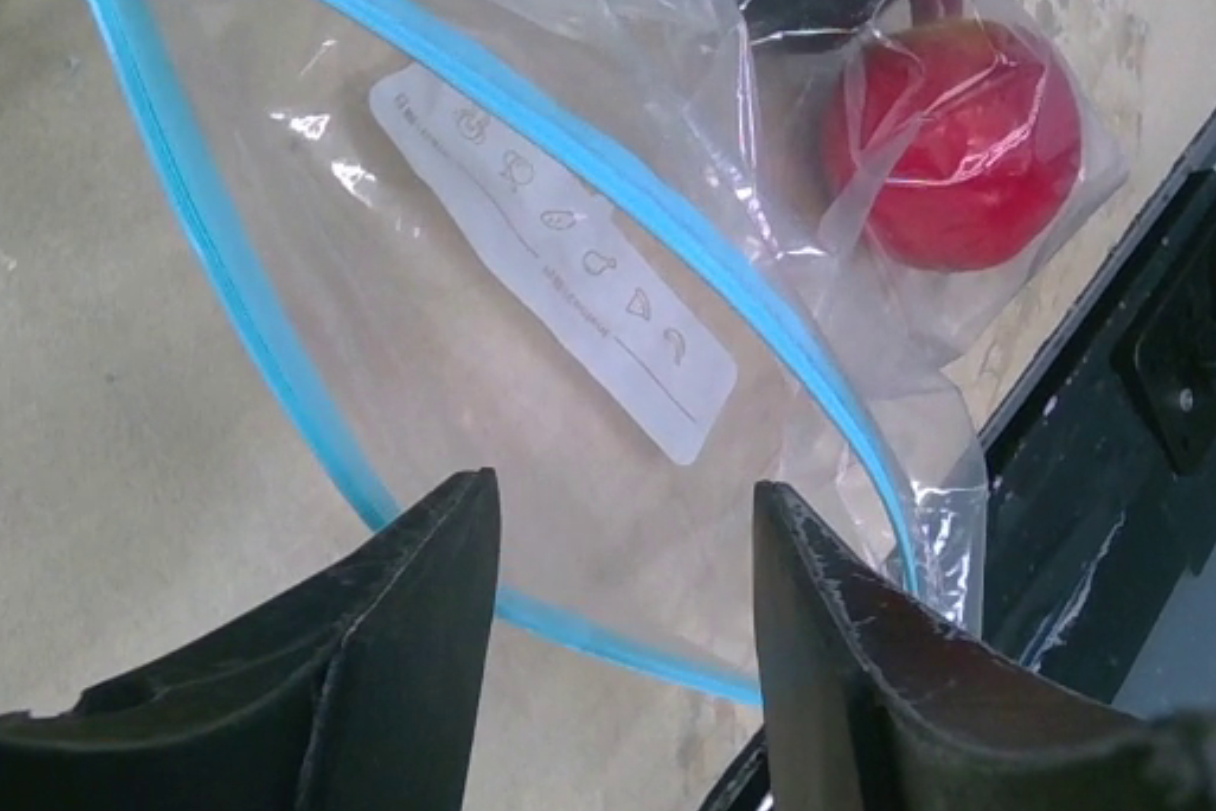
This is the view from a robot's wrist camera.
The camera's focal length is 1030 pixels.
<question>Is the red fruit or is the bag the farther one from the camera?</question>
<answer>the red fruit</answer>
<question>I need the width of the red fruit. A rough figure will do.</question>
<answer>about 76 millimetres</answer>
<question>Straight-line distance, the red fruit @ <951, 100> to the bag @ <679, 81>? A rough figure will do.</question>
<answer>about 101 millimetres</answer>
